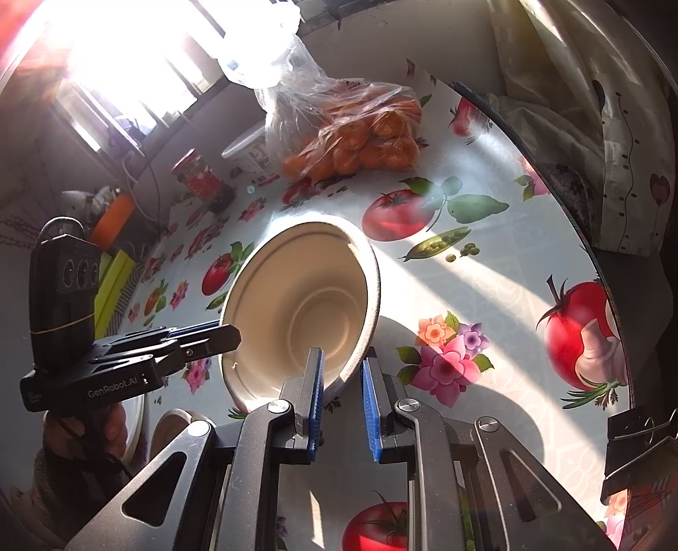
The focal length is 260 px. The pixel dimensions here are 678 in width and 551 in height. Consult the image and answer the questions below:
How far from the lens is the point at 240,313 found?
0.625 ft

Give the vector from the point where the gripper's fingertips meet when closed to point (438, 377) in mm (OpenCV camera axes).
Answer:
(57, 15, 9)

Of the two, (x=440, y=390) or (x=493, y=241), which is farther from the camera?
(x=493, y=241)

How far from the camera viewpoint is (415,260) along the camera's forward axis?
189 mm

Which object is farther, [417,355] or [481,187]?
[481,187]

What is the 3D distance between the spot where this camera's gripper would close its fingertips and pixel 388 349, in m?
0.046

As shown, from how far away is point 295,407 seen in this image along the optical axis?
0.267ft

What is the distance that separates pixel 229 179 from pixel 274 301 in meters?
0.522

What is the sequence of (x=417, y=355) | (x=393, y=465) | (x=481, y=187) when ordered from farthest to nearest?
1. (x=481, y=187)
2. (x=417, y=355)
3. (x=393, y=465)

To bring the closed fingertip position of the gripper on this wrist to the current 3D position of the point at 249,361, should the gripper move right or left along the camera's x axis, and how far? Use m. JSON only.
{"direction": "left", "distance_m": 0.065}

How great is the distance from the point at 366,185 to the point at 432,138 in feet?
0.354

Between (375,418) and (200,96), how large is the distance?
66.5cm

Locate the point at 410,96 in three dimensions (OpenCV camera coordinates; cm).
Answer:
(8.4, -22.2, 23.4)

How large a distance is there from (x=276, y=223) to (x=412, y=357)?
246mm

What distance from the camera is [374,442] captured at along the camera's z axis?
0.073 meters

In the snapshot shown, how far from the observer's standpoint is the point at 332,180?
1.034ft

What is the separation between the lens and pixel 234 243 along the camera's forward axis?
354 millimetres

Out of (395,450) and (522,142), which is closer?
(395,450)

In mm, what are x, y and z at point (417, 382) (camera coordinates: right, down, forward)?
(46, 56, 143)

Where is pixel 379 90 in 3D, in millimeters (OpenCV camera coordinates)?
(49, -243, 250)

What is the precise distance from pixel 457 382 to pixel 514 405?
0.122ft

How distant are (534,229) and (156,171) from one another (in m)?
0.824

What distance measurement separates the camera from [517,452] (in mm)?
50

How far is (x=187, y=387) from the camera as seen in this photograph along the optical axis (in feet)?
0.801

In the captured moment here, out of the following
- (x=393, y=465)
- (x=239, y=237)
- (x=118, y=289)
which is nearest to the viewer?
(x=393, y=465)

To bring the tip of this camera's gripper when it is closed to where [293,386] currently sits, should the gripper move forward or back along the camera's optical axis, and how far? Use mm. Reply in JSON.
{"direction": "back", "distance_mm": 36}

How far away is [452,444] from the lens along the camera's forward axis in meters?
0.063
